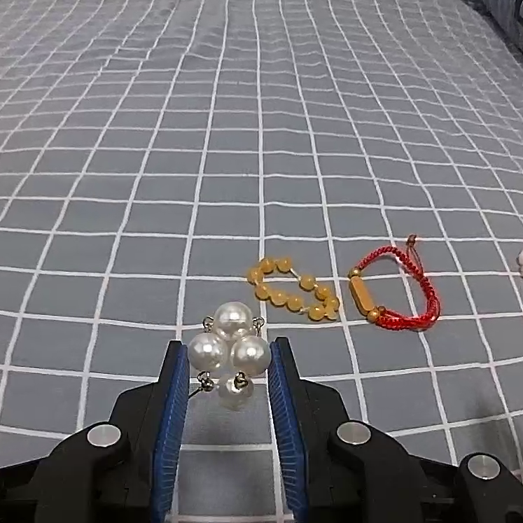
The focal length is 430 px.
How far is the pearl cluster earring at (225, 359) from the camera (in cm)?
13.0
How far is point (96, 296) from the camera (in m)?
0.259
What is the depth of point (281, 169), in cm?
36.1
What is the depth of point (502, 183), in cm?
37.2
